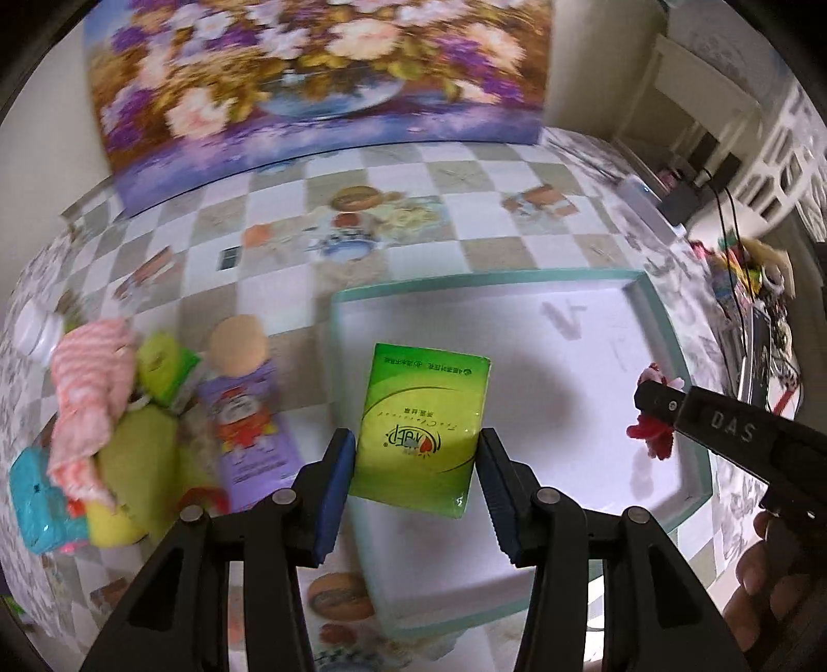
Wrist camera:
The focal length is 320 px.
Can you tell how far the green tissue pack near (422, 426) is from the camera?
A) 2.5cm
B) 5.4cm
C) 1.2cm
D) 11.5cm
D
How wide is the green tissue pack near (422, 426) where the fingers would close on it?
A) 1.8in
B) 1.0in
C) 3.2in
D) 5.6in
A
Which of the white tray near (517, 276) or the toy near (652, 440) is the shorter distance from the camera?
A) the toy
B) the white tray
A
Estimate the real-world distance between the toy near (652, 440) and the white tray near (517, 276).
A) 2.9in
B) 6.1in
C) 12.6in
B
